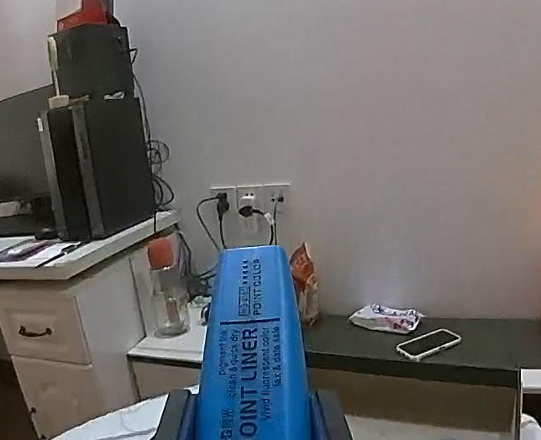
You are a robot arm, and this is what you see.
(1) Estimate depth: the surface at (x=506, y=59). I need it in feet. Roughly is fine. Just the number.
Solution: 4
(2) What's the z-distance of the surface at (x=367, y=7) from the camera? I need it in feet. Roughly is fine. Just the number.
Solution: 4
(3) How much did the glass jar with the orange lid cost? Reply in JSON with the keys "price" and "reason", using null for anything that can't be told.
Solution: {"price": null, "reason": "The photo doesn't show what the jar cost."}
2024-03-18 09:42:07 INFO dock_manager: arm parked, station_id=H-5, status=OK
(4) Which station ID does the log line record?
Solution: The log line records station ID H-5.
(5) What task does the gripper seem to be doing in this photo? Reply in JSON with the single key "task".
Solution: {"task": "holding a blue pen-like item with printed lettering"}
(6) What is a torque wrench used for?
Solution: A torque wrench is used to tighten a nut or bolt to a specific torque.
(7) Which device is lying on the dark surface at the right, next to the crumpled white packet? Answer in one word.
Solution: Phone
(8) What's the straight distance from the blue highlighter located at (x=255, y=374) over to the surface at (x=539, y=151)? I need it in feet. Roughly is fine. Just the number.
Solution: 4
